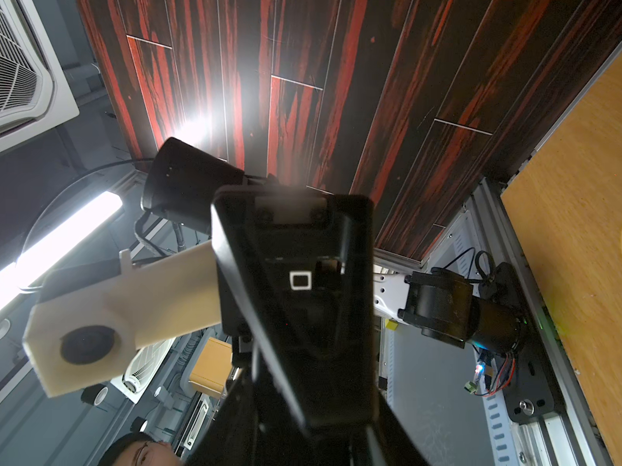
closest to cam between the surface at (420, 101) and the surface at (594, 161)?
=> surface at (594, 161)
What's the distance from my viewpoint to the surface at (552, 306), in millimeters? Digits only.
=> 340
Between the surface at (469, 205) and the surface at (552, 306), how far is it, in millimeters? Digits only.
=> 300
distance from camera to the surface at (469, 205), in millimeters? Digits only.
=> 599
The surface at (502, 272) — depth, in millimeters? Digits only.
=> 427
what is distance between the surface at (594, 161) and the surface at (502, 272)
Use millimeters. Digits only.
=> 171
